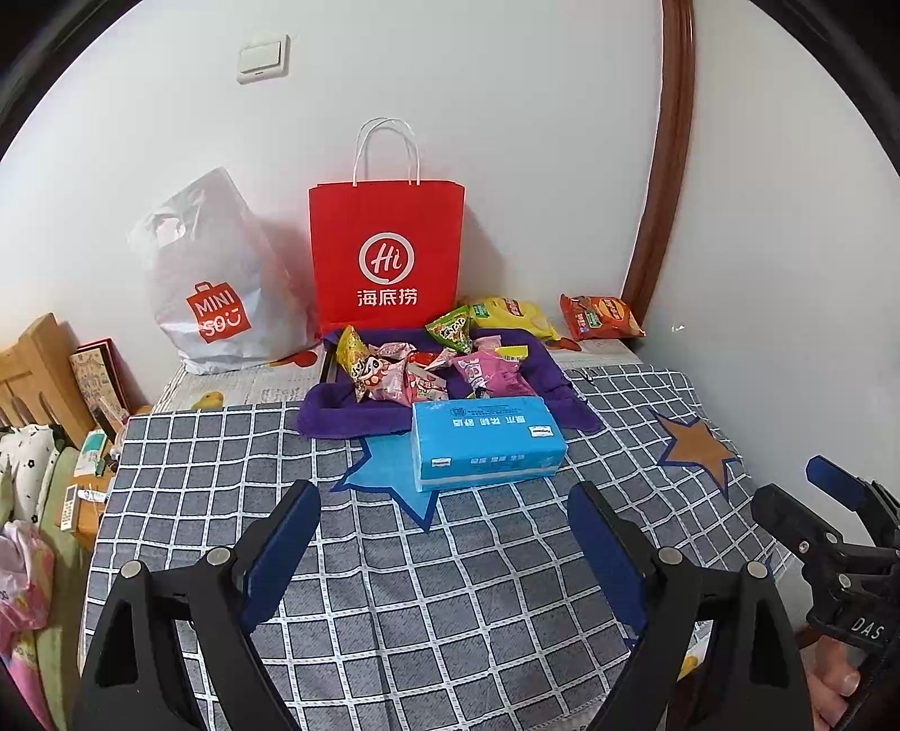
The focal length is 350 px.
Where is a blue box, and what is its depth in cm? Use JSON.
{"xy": [467, 442], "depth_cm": 33.8}
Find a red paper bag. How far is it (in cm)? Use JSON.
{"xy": [386, 239], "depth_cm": 47.9}
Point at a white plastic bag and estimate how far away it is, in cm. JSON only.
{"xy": [223, 303], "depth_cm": 42.9}
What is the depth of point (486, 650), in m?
0.22
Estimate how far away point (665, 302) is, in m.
0.66
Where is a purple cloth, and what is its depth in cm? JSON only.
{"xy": [329, 412], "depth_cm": 38.6}
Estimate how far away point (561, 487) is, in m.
0.37
